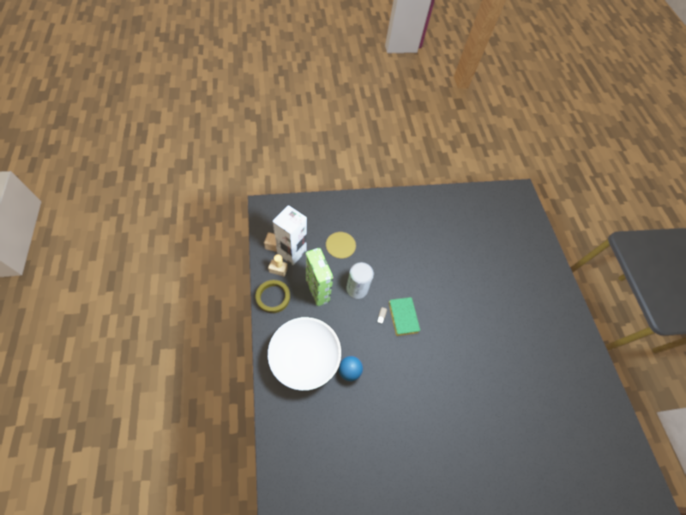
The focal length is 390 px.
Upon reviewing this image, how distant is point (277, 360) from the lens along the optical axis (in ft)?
3.528

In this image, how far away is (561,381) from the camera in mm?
1139

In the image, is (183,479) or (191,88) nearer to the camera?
(183,479)

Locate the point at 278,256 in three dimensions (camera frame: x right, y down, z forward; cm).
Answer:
(-19.2, -0.4, 116.7)

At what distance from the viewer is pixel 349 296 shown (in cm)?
120.9

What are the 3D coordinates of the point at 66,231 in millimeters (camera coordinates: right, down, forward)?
(-1351, -128, 1917)

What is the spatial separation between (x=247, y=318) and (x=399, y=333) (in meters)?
0.884

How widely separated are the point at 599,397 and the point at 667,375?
1.053 m

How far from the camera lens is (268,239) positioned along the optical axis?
48.64 inches

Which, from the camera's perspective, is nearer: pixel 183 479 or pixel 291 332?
pixel 291 332

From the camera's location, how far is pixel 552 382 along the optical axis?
3.725 ft

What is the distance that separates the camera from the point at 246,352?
171.6 centimetres

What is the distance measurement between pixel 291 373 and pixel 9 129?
2.283m

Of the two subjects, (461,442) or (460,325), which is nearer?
(461,442)

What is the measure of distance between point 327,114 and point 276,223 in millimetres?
1573

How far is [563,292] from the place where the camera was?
127.8 cm

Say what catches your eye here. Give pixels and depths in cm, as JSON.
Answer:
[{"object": "ball", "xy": [351, 368], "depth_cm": 104.1}, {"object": "box", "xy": [318, 276], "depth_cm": 103.6}, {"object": "sponge", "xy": [404, 317], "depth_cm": 116.5}]

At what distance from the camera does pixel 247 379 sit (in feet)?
5.454
